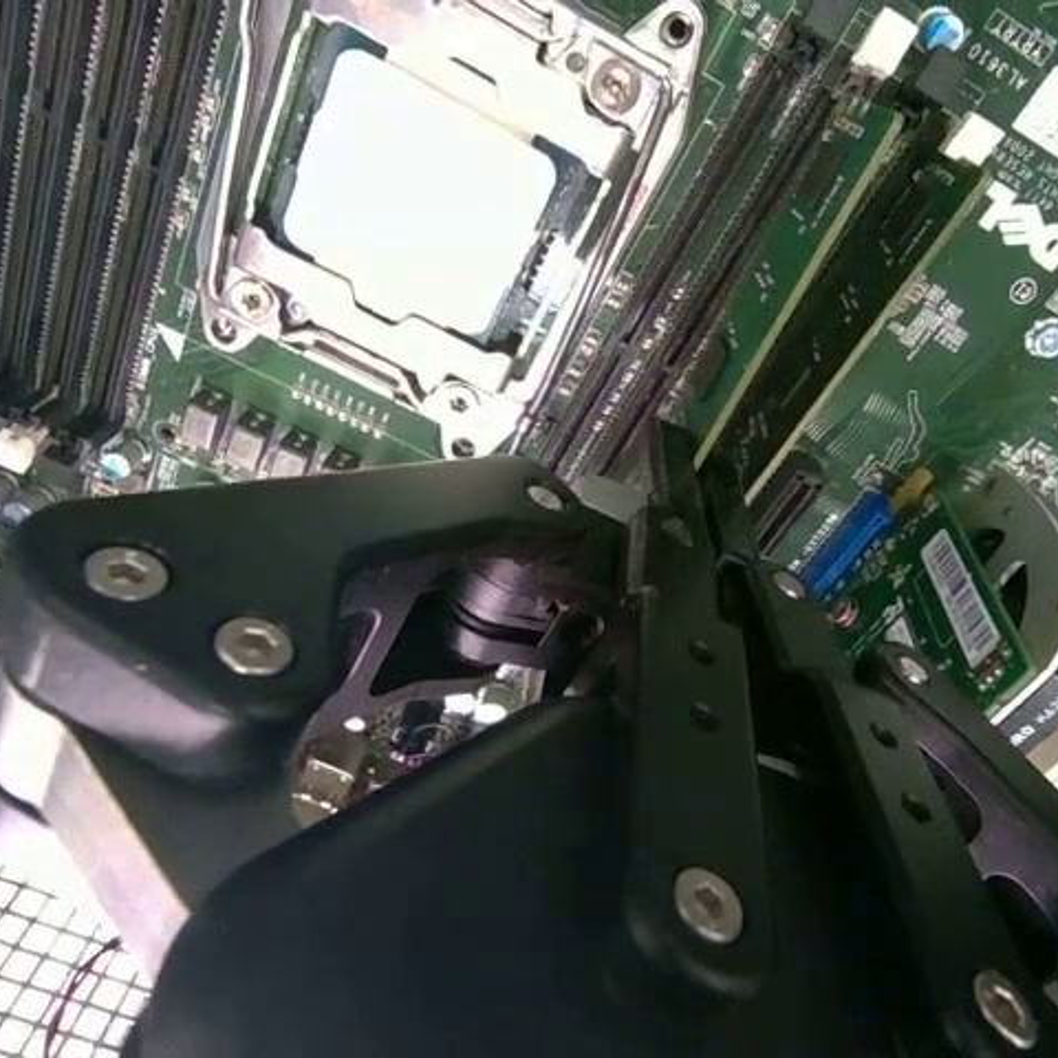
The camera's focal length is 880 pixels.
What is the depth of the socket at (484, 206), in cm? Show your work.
Actual span ≈ 7.8 cm
Edge pixels: (224, 139), (627, 244)
Apparent span = √((627 - 224)² + (244 - 139)²) = 416 px
Depth = focal length · actual span / apparent span = 880 · 7.8 / 416 = 16.5 cm
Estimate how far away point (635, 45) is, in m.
0.149
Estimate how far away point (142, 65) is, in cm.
15.7
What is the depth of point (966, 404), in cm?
18.4
